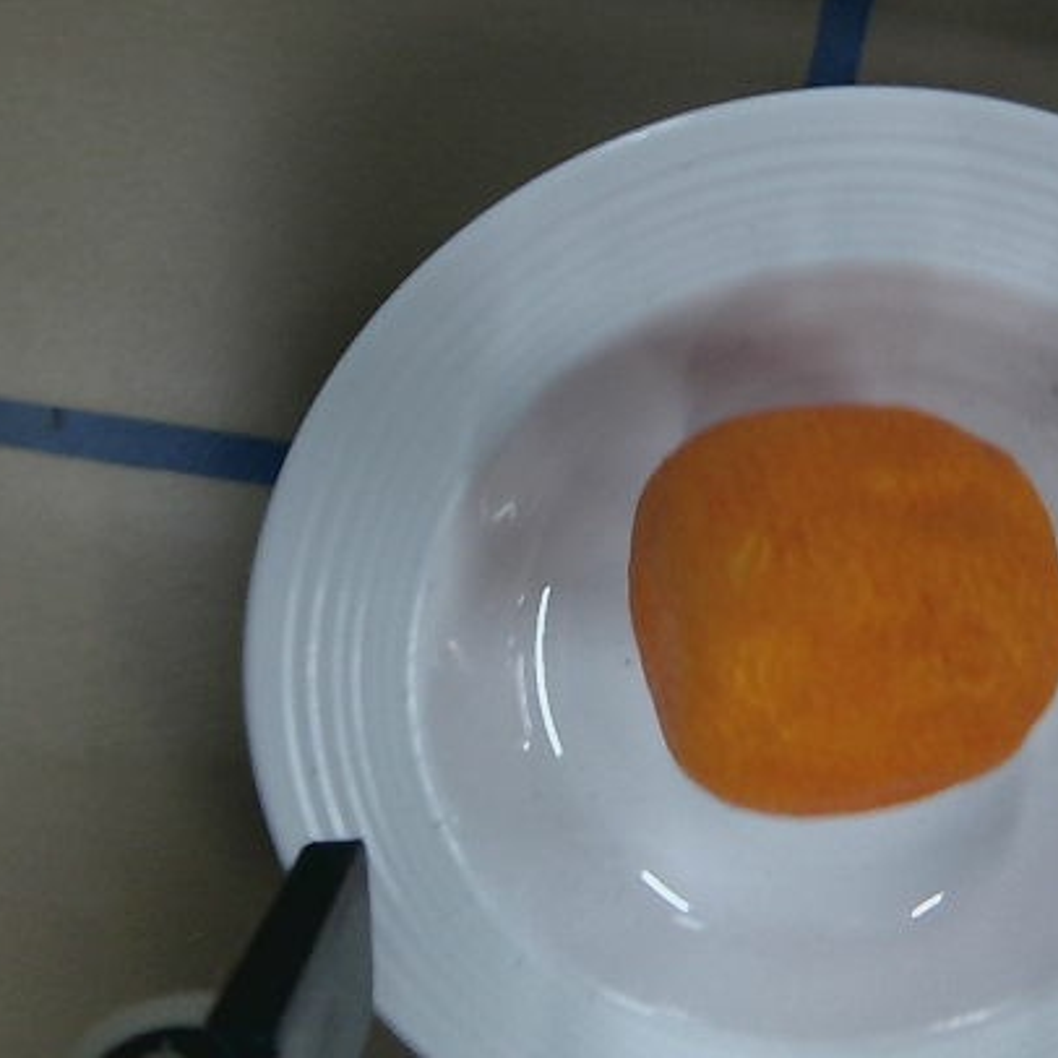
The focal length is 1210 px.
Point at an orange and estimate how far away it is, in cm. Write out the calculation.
Position in the image: (853, 608)
Endpoints: (810, 408), (889, 804)
Span in pixels = √((889 − 810)² + (804 − 408)²) = 404 px
True span ≈ 6.3 cm
Depth = focal length × true span / span in pixels = 1210 × 6.3 / 404 = 18.9 cm
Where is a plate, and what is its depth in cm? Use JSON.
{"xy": [994, 264], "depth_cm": 21.2}
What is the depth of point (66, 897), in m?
0.261
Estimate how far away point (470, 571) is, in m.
0.227
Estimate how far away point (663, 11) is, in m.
0.227
